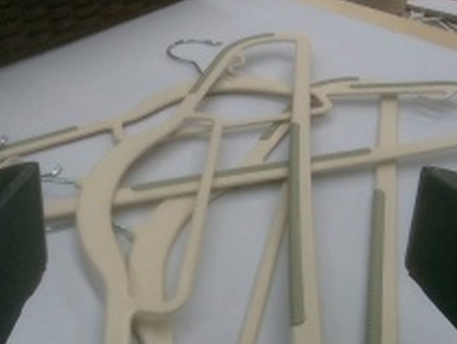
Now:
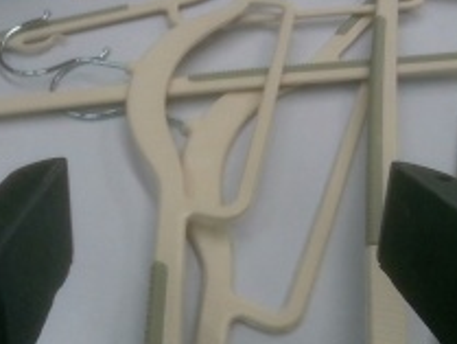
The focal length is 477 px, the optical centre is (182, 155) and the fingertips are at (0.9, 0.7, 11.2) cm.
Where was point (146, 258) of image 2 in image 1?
out of view
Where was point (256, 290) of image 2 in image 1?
out of view
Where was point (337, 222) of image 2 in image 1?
[268, 309]
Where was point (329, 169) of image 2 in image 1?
[258, 261]
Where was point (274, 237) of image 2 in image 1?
[212, 327]
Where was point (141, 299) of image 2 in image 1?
out of view
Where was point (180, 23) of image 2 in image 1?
[124, 139]
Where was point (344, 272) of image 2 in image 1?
out of view
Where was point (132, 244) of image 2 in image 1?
out of view
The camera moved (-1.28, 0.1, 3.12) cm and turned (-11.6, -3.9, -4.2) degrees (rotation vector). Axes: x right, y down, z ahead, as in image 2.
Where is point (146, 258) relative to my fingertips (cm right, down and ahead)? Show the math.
Same point in image 1: out of view, so can't triangulate
Estimated depth ≈ 18.4 cm
Right of the camera = (x - centre x) * depth / focal length = (146 - 182) * 18.4 / 477 = -1.4 cm
Down from the camera = (y - centre y) * depth / focal length = (258 - 155) * 18.4 / 477 = 4.0 cm
From the fingertips = (right, down, depth) - fingertips = (-1.4, 4.0, 18.4) - (0.9, 0.7, 11.2) = (-2.3, 3.3, 7.2) cm
Between the fingers? no
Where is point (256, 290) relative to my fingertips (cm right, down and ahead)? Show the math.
Same point in image 1: out of view, so can't triangulate
Estimated depth ≈ 17.6 cm
Right of the camera = (x - centre x) * depth / focal length = (256 - 182) * 17.6 / 477 = 2.7 cm
Down from the camera = (y - centre y) * depth / focal length = (290 - 155) * 17.6 / 477 = 5.0 cm
From the fingertips = (right, down, depth) - fingertips = (2.7, 5.0, 17.6) - (0.9, 0.7, 11.2) = (1.8, 4.3, 6.4) cm
Between the fingers? no
